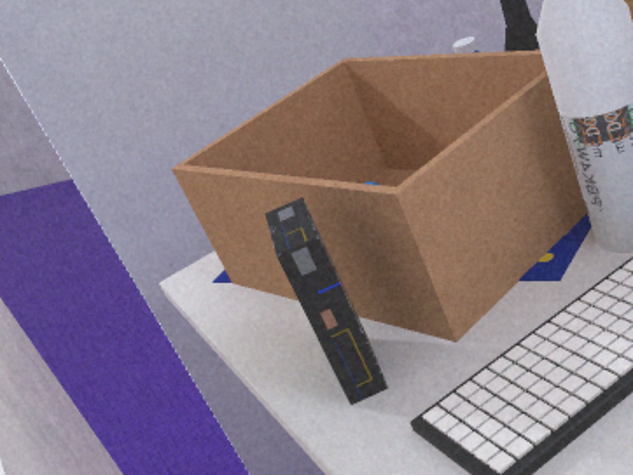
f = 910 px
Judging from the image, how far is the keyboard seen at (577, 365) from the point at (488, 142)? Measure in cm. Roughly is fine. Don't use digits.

twenty-five centimetres

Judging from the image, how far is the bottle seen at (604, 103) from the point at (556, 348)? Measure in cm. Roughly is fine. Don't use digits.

twenty-three centimetres

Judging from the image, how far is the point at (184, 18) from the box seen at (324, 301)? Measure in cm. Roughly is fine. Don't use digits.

eighty-one centimetres

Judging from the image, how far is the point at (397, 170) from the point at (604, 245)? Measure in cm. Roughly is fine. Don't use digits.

forty-four centimetres

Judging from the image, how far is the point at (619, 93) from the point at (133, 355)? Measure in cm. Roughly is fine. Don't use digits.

two hundred eighteen centimetres

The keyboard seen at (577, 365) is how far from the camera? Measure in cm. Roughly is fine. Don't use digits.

seventy-five centimetres

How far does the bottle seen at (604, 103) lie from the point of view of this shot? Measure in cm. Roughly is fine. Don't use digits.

eighty-two centimetres

